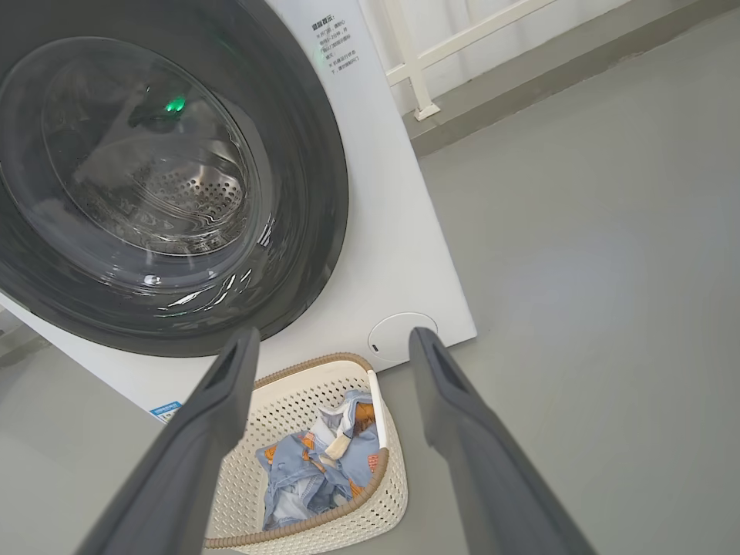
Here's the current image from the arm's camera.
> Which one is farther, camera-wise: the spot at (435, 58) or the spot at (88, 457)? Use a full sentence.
Of the spot at (435, 58) and the spot at (88, 457), the more distant from the viewpoint is the spot at (435, 58).
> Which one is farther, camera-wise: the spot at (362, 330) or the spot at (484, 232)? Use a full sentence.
Of the spot at (362, 330) and the spot at (484, 232), the more distant from the viewpoint is the spot at (484, 232).
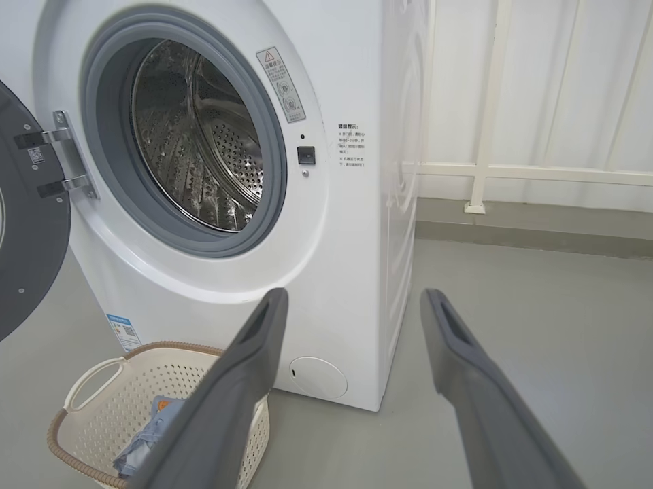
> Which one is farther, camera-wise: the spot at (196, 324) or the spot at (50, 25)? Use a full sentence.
Of the spot at (196, 324) and the spot at (50, 25), the more distant from the viewpoint is the spot at (196, 324).
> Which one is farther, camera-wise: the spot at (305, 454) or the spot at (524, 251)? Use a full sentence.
Of the spot at (305, 454) and the spot at (524, 251), the more distant from the viewpoint is the spot at (524, 251).
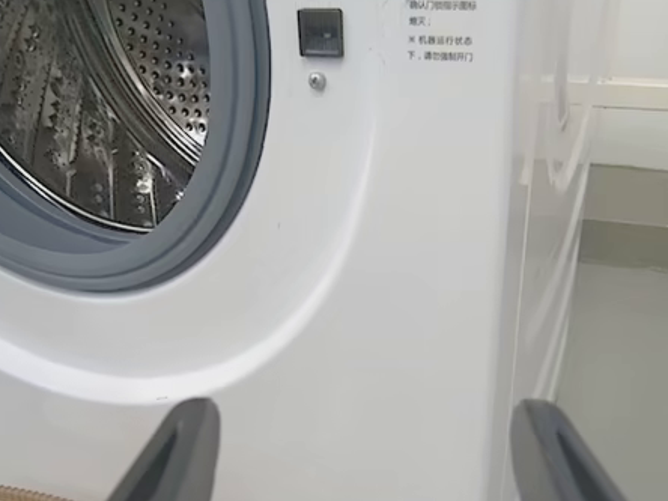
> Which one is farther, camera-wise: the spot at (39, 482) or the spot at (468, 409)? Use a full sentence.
Of the spot at (39, 482) and the spot at (468, 409), the more distant from the viewpoint is the spot at (39, 482).
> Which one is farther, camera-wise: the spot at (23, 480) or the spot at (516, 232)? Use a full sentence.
Of the spot at (23, 480) and the spot at (516, 232), the more distant from the viewpoint is the spot at (23, 480).
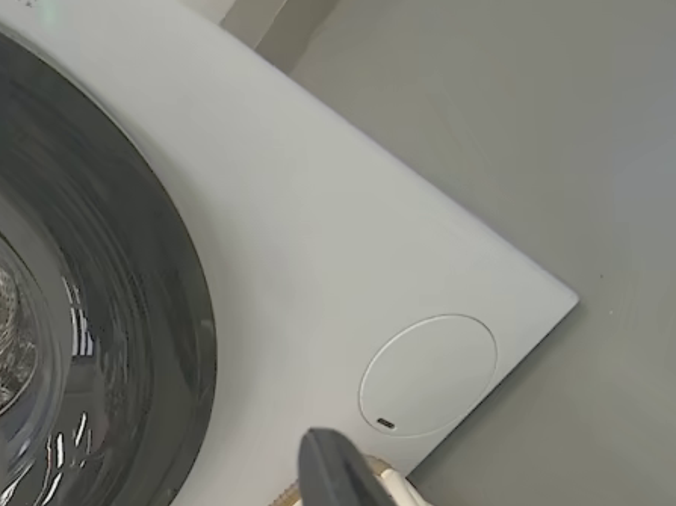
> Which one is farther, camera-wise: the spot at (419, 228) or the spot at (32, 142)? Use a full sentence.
Of the spot at (419, 228) and the spot at (32, 142), the more distant from the viewpoint is the spot at (419, 228).
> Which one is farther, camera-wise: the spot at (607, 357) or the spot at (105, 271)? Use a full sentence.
Of the spot at (607, 357) and the spot at (105, 271), the more distant from the viewpoint is the spot at (607, 357).
